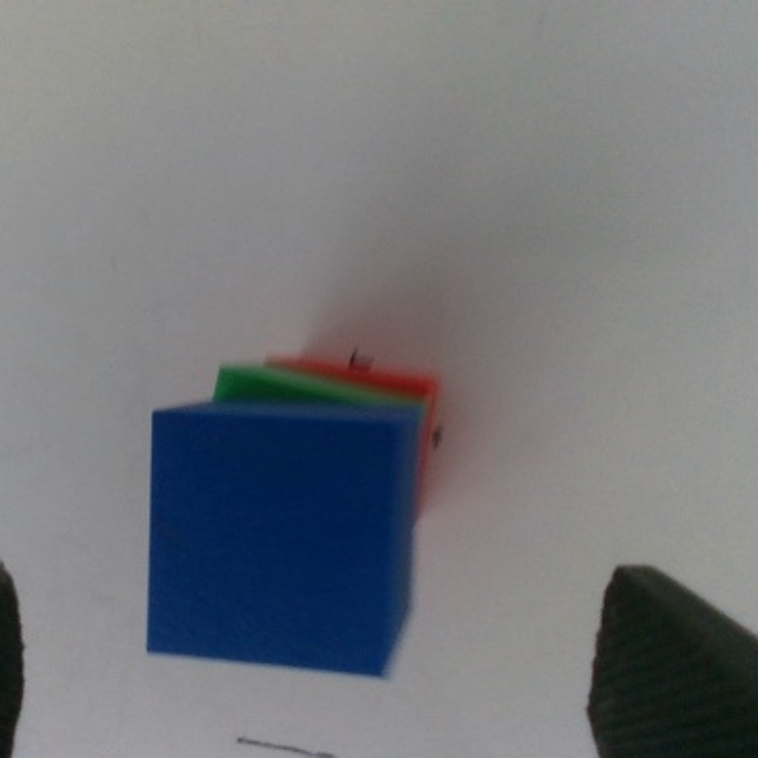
Measured along the approach axis, the fingertips are short of the blue cube at <281, 567> by 0.071 meters.
